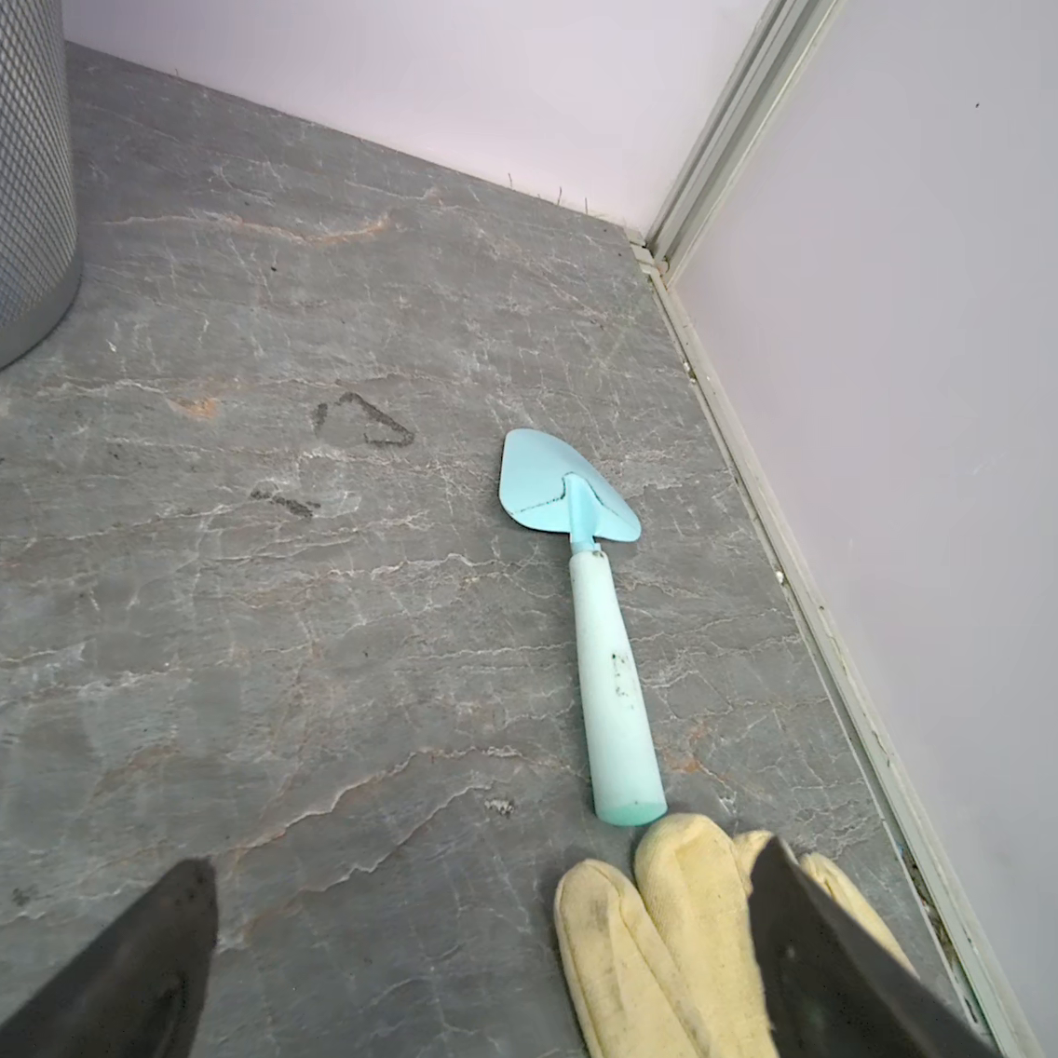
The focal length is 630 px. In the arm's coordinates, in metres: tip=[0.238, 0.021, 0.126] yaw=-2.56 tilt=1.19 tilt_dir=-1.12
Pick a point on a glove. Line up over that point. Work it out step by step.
Glove: at (661, 947)
Spot straight below the gripper: (350, 996)
Offset right in the picture ≈ 0.097 m
Offset up in the picture ≈ 0.013 m
Picture right, in the arm's axes = (cos(yaw), sin(yaw)) = (cos(-2.56), sin(-2.56)) = (-0.836, -0.549)
Picture up, in the arm's axes = (-sin(yaw), cos(yaw)) = (0.549, -0.836)
Move = offset right · picture right + offset up · picture up = 0.097 · (-0.836, -0.549) + 0.013 · (0.549, -0.836) = (-0.074, -0.064) m
New position = tip + move = (0.238, 0.021) + (-0.074, -0.064) = (0.164, -0.043) m
Distance to move = √((-0.074)² + (-0.064)²) = 0.098 m
Lined up before moving (within 0.02 m)? 0.098 ≥ 0.02, so no
